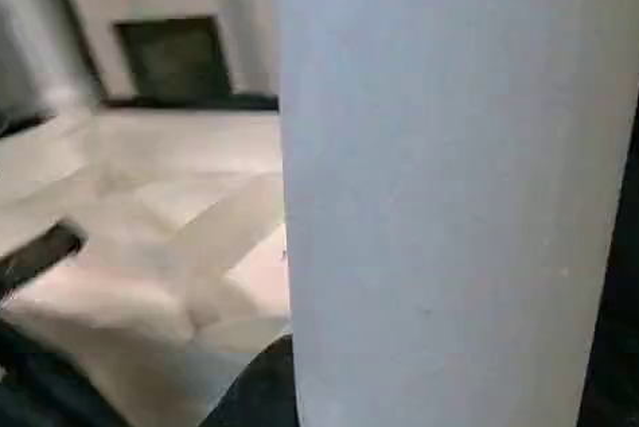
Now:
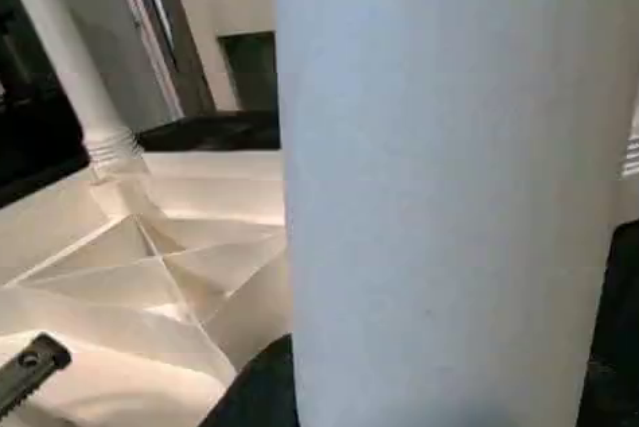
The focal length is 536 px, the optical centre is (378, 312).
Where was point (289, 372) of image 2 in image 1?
on the gripper
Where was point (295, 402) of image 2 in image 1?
on the gripper
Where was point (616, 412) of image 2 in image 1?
on the gripper
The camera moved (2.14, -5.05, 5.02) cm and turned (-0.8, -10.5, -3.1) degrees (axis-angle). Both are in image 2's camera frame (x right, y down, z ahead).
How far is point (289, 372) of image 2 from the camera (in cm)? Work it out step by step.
Same point in image 1: it moves with the camera, so can't triangulate
Depth by eye ~ 8.8 cm
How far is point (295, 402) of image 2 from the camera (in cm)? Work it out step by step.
Same point in image 1: it moves with the camera, so can't triangulate
Depth by eye ~ 8.2 cm
